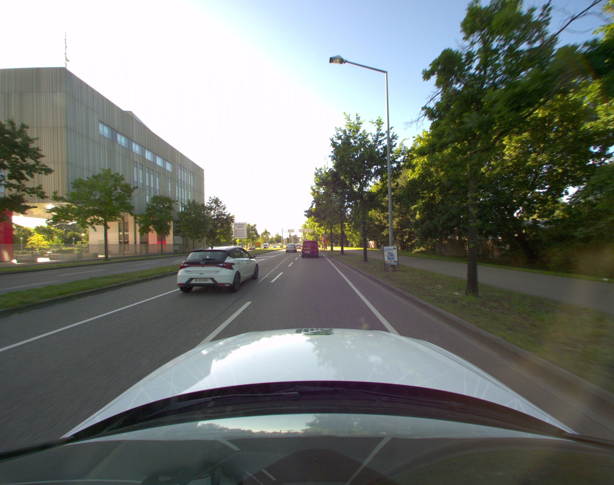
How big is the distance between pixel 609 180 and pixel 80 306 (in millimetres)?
15093

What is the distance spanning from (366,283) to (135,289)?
8002mm

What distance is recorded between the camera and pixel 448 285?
6.95m

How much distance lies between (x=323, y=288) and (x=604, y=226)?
9.45 meters

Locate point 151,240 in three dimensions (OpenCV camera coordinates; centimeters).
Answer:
(-3458, -12, 4957)

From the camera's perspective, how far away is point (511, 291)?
5520 mm

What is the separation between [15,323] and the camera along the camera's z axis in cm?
450

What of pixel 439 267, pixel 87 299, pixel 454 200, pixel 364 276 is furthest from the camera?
pixel 454 200

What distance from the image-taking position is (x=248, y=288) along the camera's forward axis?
25.4 ft

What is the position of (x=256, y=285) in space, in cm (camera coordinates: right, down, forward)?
(-196, 156, 821)

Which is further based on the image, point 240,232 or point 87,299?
point 240,232

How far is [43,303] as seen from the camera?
5.62 metres

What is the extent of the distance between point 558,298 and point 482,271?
4281mm

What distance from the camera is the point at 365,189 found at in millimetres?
15676

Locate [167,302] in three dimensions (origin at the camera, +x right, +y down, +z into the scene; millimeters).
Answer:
(-3801, 1585, 6060)

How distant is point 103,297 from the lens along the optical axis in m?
6.64

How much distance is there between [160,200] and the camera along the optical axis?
114 feet

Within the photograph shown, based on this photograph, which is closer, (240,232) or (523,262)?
(523,262)

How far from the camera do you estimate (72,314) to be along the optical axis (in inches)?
199

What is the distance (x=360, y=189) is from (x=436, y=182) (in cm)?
484

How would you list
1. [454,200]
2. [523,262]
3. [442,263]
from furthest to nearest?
[523,262] → [454,200] → [442,263]

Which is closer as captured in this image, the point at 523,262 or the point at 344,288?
the point at 344,288

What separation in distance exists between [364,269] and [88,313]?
9.72 meters
